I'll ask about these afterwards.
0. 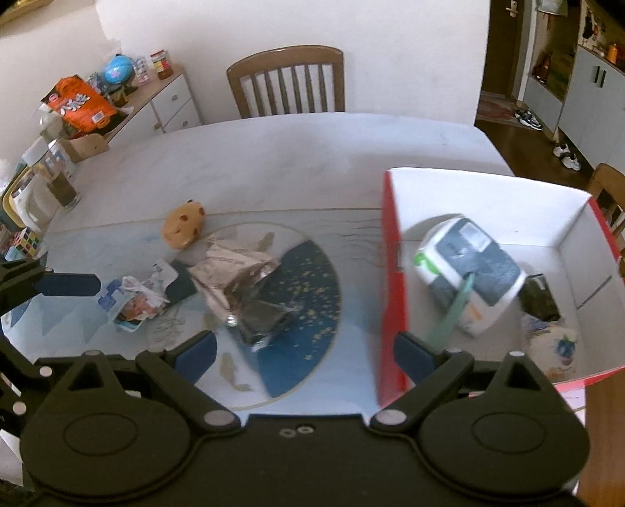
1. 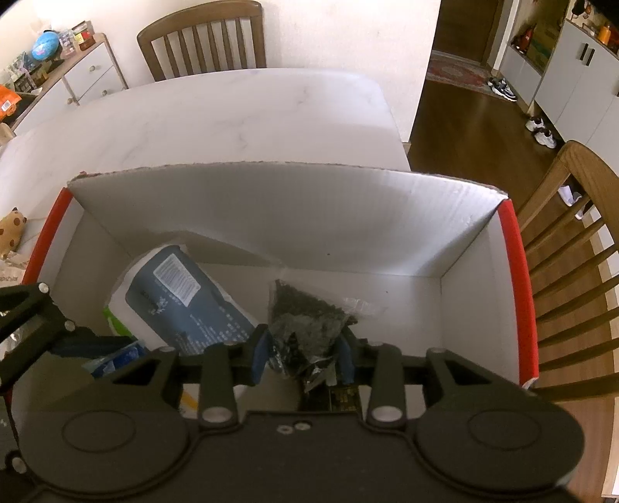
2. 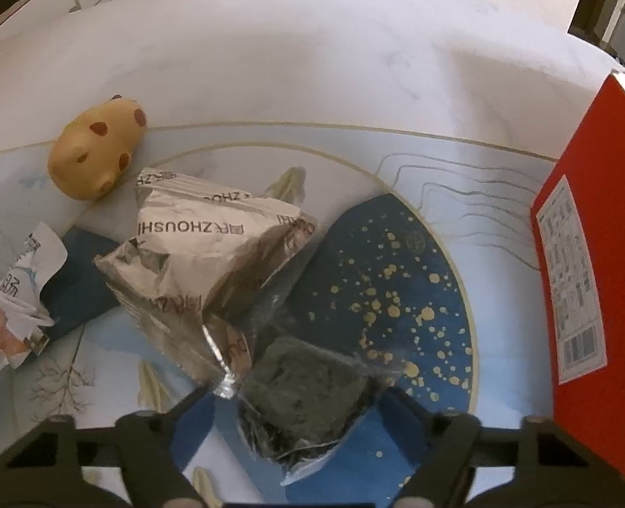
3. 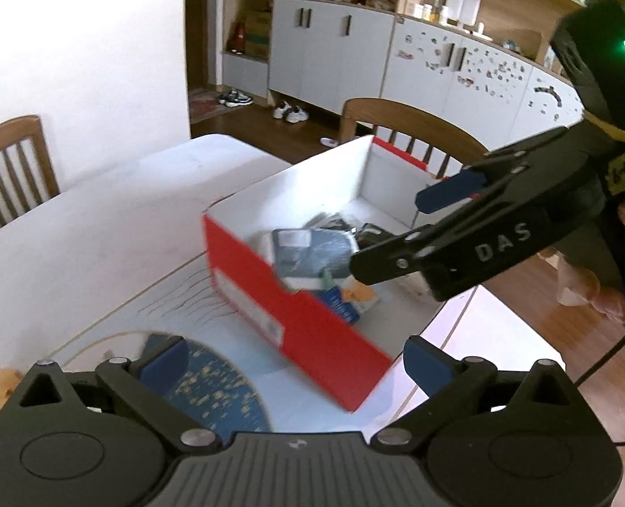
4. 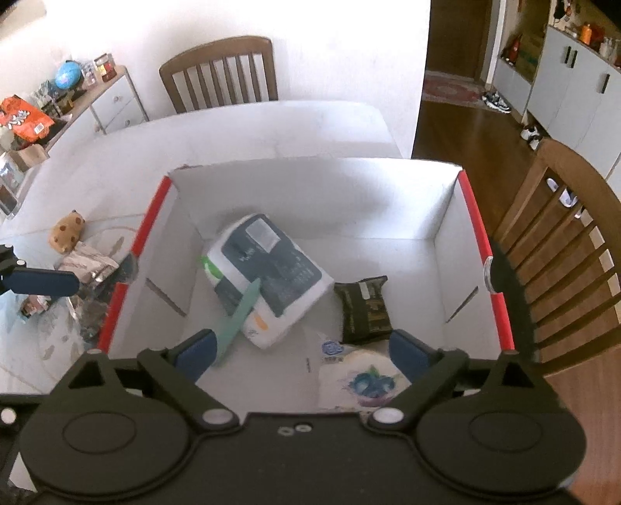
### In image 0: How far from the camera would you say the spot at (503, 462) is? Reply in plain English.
The distance from the camera to the spot at (503, 462) is 0.037 metres.

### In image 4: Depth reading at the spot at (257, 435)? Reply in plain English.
The depth of the spot at (257, 435) is 0.051 metres.

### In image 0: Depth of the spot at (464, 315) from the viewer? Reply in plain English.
The depth of the spot at (464, 315) is 0.249 metres.

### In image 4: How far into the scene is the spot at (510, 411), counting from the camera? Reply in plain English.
The spot at (510, 411) sits 0.050 metres from the camera.

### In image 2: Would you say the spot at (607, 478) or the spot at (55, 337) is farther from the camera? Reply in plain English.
Of the spot at (607, 478) and the spot at (55, 337), the more remote from the camera is the spot at (55, 337).

